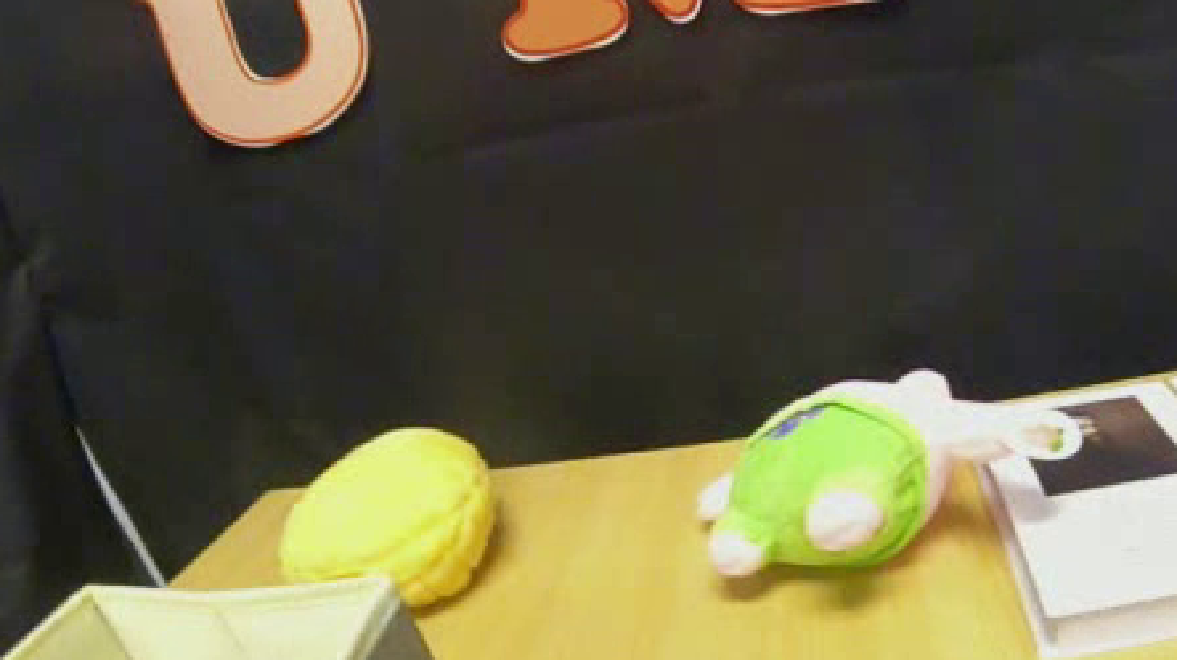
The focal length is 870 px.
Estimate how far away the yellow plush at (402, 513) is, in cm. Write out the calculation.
Physical size ≈ 13.8 cm
Endpoints: (303, 493), (490, 531)
Apparent size = √((490 − 303)² + (531 − 493)²) = 191 px
Depth = focal length × physical size ÷ apparent size = 870 × 13.8 ÷ 191 = 62.9 cm
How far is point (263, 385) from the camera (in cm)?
99.2
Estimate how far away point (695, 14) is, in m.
0.689
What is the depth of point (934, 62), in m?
0.652
